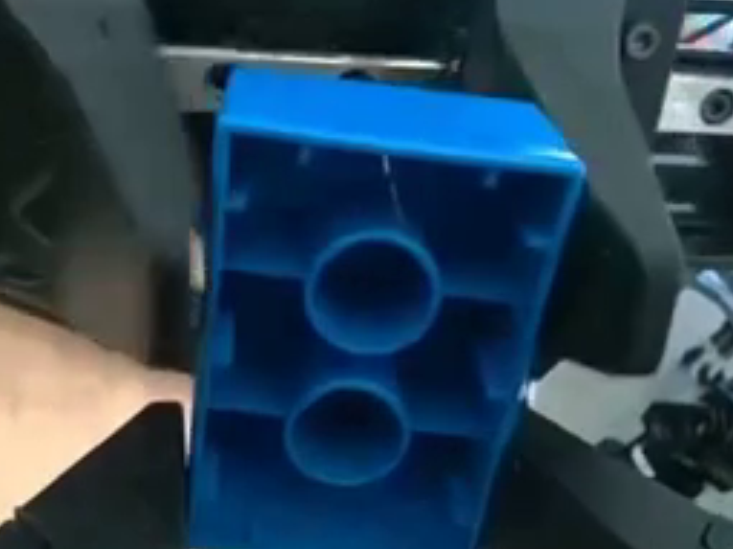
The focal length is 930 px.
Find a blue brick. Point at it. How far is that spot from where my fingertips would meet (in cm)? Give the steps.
Where the fingertips would meet: pixel (329, 431), depth ~ 11.0 cm
Blue brick: pixel (392, 188), depth ~ 8.6 cm
Ahead = object depth - fingertip depth = 8.6 - 11.0 = -2.4 cm
Right of the fingertips ~ 0.4 cm
Down from the fingertips ~ -2.6 cm
Distance = sqrt(ahead**2 + right**2 + down**2) = sqrt((-2.4)**2 + 0.4**2 + (-2.6)**2) = 3.6 cm
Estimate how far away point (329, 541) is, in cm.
10.0
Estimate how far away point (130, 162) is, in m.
0.094
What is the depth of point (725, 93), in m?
0.156
